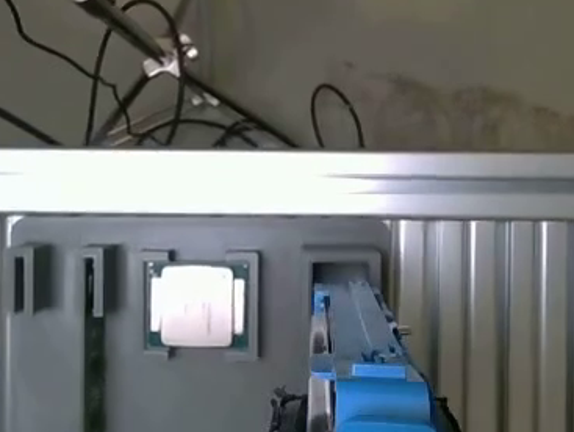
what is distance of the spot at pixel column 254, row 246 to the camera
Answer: 33.7 cm
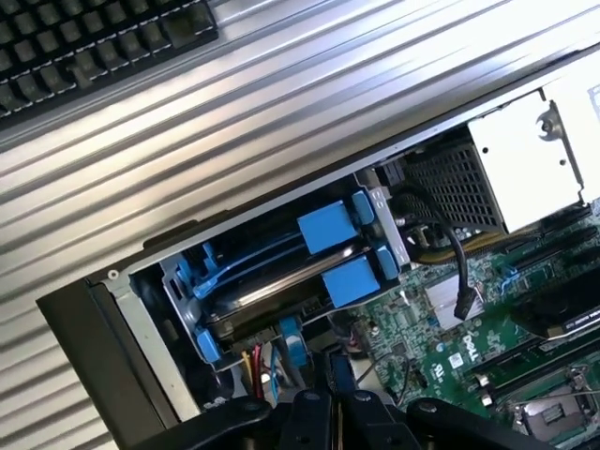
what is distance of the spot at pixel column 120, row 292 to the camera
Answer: 17.6 cm
